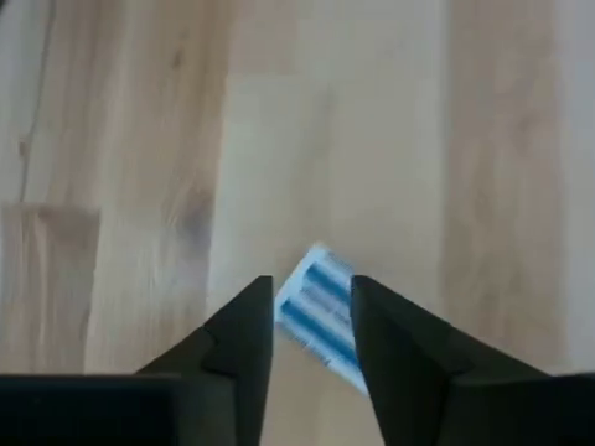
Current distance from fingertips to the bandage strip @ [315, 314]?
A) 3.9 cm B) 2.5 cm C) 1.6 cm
A)
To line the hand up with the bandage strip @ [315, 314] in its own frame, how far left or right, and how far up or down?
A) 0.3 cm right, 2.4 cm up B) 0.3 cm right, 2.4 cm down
B)
